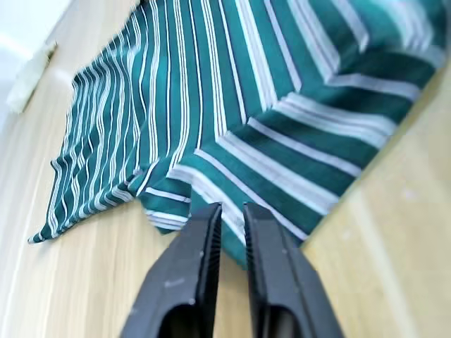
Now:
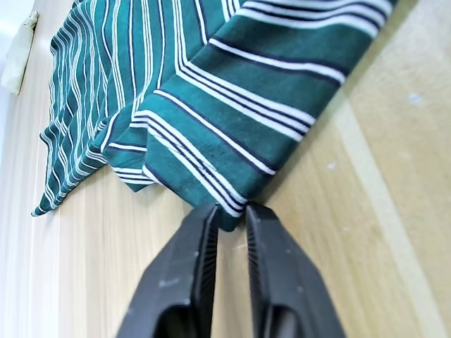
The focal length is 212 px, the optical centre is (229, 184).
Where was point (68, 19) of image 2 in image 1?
[98, 61]
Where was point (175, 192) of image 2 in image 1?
hidden
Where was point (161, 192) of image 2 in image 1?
hidden
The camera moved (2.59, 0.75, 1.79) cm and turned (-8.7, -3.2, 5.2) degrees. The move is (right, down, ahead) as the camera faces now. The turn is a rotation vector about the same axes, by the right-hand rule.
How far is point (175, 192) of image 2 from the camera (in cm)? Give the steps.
Same point in image 1: hidden, so can't triangulate
Depth by eye: about 11.0 cm
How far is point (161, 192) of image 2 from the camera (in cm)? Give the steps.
Same point in image 1: hidden, so can't triangulate
Depth by eye: about 15.1 cm
